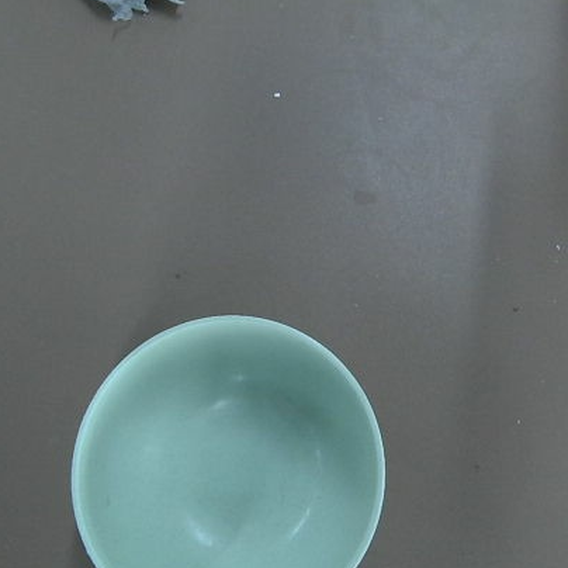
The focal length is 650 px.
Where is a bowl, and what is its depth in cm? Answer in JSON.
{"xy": [229, 459], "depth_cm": 33.0}
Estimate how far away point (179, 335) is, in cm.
29.5
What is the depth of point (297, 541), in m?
0.313
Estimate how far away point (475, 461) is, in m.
0.334
